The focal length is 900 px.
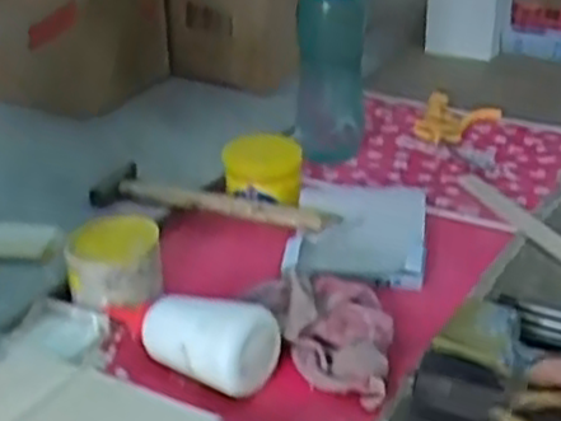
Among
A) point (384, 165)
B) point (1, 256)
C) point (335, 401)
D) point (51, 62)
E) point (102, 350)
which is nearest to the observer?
point (335, 401)

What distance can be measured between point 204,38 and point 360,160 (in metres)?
0.36

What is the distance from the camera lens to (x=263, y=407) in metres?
0.65

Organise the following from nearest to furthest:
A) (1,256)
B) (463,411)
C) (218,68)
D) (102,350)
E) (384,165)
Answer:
(463,411) → (102,350) → (1,256) → (384,165) → (218,68)

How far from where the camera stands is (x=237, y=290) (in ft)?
2.70

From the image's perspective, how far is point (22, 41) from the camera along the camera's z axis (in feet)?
3.85

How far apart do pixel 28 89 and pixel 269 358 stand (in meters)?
0.70

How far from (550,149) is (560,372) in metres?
0.57

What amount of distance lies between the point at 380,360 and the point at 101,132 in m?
0.59

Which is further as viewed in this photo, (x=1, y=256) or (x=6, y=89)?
(x=6, y=89)

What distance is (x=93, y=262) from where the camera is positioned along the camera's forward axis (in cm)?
75.3

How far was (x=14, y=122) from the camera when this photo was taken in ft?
3.57

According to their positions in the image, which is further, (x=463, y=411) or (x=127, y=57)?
(x=127, y=57)

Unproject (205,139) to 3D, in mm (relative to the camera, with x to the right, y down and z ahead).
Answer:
(-91, -87, 1105)

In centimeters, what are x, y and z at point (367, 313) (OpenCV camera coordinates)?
(6.9, 8.2, 71.0)

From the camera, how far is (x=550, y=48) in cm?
138.3

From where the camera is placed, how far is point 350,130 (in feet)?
3.68

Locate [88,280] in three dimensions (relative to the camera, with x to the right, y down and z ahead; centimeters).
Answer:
(-15.9, 5.8, 75.9)

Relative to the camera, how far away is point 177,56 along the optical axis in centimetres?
134.6

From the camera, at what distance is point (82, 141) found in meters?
1.10

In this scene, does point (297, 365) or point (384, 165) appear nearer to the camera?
point (297, 365)

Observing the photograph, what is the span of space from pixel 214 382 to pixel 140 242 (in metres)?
0.17

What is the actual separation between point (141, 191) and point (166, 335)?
0.937ft
